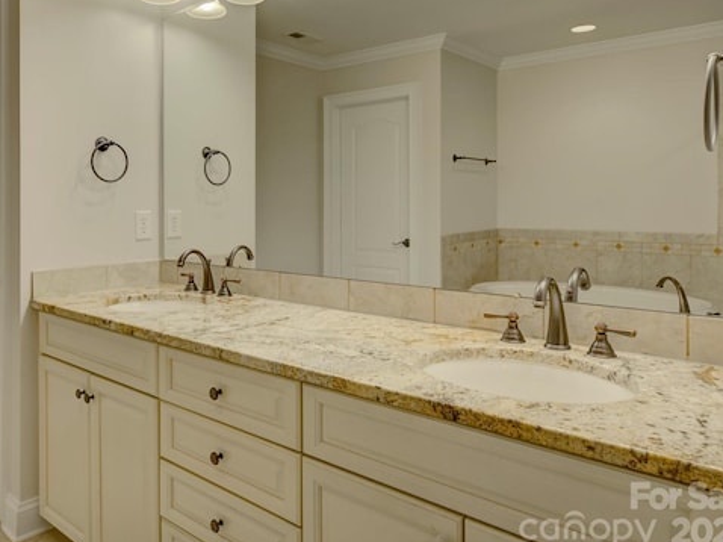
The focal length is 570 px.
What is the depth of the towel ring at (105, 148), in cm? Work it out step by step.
Opposite edges: (107, 137), (107, 183)
Real size ≈ 19.3 cm
Size in the image = 183 − 137 = 46 px
Depth = focal length × real size / size in the image = 570 × 19.3 / 46 = 239.2 cm
